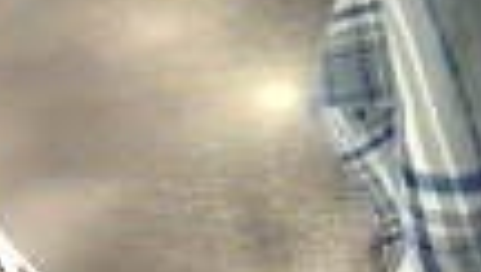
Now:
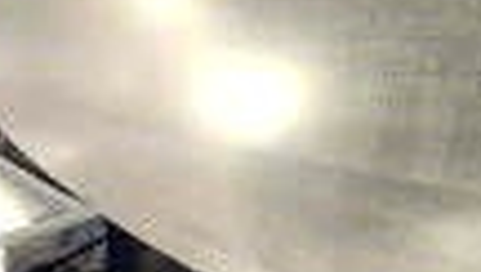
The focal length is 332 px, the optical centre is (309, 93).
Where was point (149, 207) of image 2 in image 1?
out of view
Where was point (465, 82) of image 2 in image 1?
out of view
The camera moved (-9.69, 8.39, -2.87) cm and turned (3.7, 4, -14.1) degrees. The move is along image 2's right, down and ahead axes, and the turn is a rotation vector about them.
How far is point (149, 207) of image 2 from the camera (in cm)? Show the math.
Match in image 1: out of view, so can't triangulate
Depth by eye: about 22.4 cm
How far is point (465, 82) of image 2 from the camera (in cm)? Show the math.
Match in image 1: out of view, so can't triangulate
Depth by eye: about 14.7 cm
